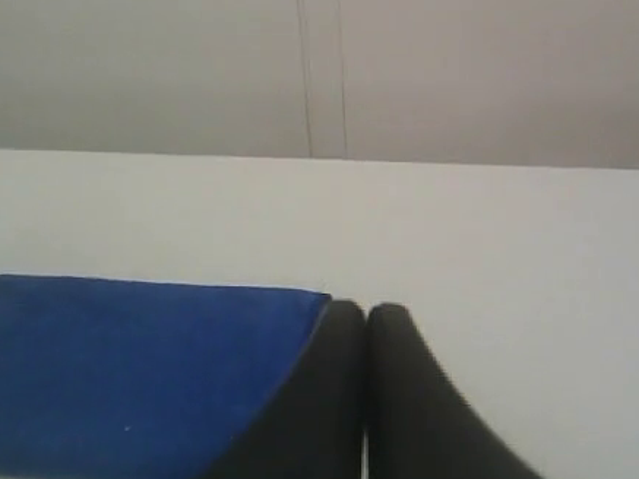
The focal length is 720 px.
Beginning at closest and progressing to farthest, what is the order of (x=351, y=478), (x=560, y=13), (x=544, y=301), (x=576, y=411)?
1. (x=351, y=478)
2. (x=576, y=411)
3. (x=544, y=301)
4. (x=560, y=13)

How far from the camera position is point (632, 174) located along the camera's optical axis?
2.275 ft

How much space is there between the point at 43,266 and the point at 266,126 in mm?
487

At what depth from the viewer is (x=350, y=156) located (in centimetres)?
107.8

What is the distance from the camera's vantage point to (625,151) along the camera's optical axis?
3.307ft

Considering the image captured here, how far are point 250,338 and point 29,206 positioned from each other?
1.140 ft

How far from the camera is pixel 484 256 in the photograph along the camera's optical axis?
60.1 centimetres

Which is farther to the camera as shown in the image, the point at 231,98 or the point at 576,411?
the point at 231,98

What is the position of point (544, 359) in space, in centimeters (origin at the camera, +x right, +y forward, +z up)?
(15.4, 49.7, -8.2)

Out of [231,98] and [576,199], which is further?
[231,98]

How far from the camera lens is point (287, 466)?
0.074 metres

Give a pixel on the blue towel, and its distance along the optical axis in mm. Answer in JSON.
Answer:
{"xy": [87, 380], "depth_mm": 494}

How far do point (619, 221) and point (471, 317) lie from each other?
192 millimetres

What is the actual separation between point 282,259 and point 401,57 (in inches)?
18.38

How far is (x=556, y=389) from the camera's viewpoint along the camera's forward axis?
475 mm

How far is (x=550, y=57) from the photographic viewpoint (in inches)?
37.19

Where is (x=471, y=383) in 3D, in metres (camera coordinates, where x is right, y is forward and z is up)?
(0.101, 0.486, -0.095)

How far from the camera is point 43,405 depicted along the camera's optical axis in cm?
48.0
